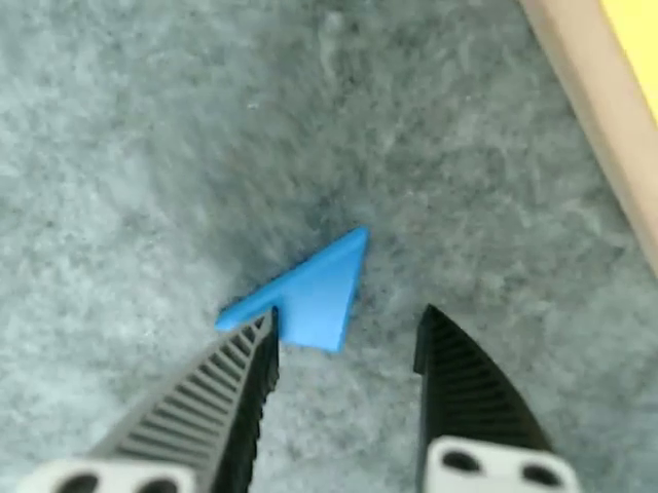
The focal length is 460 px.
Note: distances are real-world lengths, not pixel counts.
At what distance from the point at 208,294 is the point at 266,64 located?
5.8cm

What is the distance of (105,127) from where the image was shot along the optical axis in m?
0.106

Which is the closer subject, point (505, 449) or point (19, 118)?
point (505, 449)

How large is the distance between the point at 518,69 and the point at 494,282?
52 mm

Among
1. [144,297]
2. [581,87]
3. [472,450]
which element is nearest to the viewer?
[472,450]

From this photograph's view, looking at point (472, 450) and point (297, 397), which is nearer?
point (472, 450)

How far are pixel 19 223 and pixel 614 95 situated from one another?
138mm

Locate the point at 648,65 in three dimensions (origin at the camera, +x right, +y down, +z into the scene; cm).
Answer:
(6.6, -3.7, 9.4)

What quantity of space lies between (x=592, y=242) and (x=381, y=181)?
0.056 metres

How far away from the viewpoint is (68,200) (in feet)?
0.365

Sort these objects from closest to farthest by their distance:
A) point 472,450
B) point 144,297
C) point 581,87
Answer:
point 472,450 → point 581,87 → point 144,297

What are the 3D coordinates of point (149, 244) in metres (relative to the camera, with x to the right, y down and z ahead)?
(-0.044, 0.000, 0.115)

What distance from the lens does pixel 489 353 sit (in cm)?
12.9

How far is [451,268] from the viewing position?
0.392 feet

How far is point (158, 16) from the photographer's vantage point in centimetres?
9.9

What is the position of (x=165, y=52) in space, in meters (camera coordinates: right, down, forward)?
(-0.035, -0.042, 0.101)

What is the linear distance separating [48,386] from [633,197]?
156mm

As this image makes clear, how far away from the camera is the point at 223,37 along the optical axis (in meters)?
0.100

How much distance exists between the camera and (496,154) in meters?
0.110

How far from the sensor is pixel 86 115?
105 mm

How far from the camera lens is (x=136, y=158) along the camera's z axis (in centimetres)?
10.8

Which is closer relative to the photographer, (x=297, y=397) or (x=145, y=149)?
(x=145, y=149)
